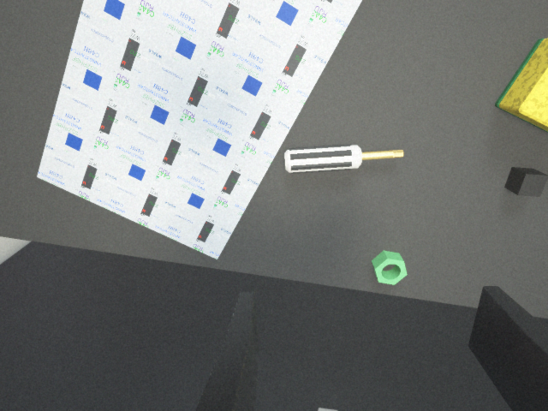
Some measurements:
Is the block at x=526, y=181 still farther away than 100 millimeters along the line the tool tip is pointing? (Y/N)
Y.
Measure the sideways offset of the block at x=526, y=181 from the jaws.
Right: 214 millimeters.
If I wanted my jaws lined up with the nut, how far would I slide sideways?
Right: 107 millimeters.
